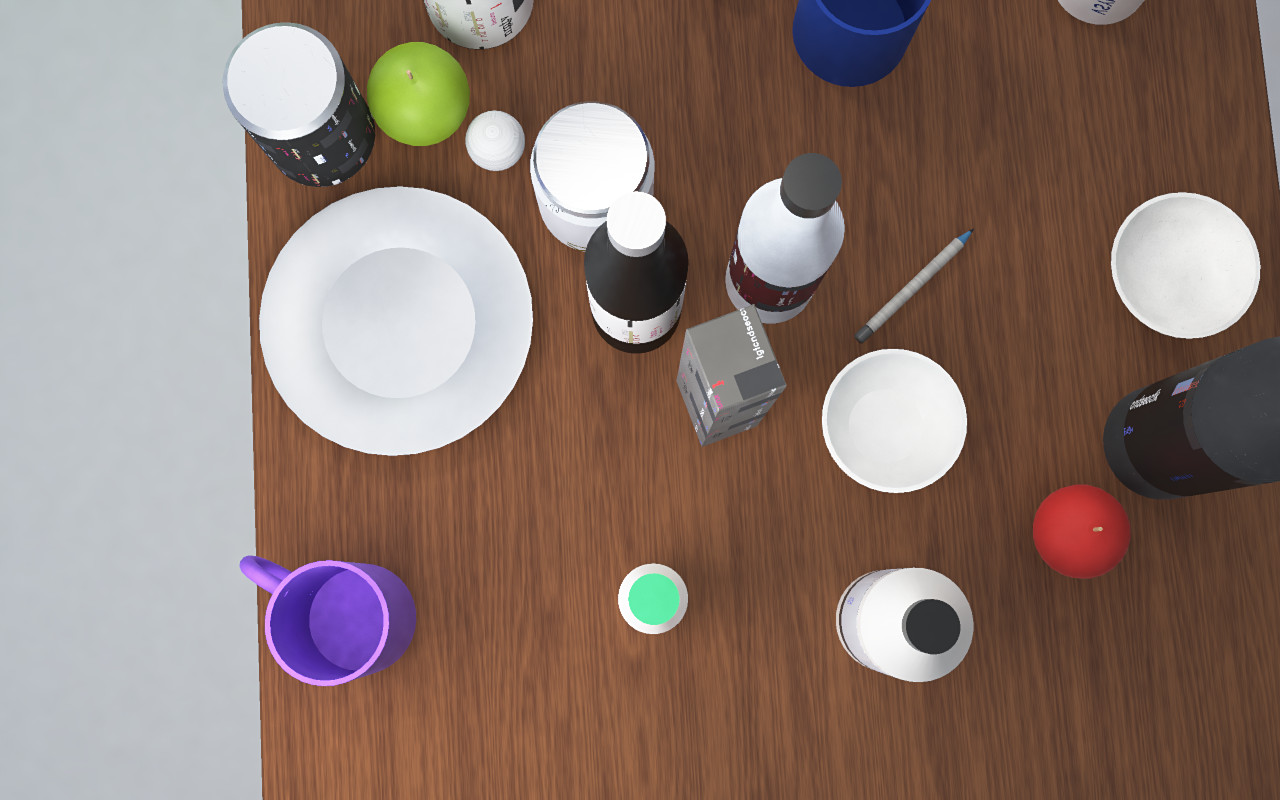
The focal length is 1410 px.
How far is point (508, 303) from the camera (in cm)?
93.1
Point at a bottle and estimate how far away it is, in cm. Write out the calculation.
Location: (905, 623)
Edges: (904, 568), (904, 679)
Apparent size = 679 - 568 = 111 px
Actual size ≈ 6.3 cm
Distance from the camera = focal length * actual size / apparent size = 1410 * 6.3 / 111 = 80.0 cm
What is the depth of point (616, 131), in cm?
86.1
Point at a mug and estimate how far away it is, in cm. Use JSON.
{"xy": [334, 618], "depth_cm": 91.1}
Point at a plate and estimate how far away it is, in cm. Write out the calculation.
Location: (396, 321)
Edges: (299, 417), (492, 224)
Apparent size = sqrt((492 - 299)^2 + (417 - 224)^2) = 273 px
Actual size ≈ 18.0 cm
Distance from the camera = focal length * actual size / apparent size = 1410 * 18.0 / 273 = 93.0 cm
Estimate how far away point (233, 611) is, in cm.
180.4
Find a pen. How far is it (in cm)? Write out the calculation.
Location: (912, 287)
Edges: (857, 340), (973, 229)
Apparent size = sqrt((973 - 857)^2 + (340 - 229)^2) = 161 px
Actual size ≈ 11.0 cm
Distance from the camera = focal length * actual size / apparent size = 1410 * 11.0 / 161 = 96.3 cm
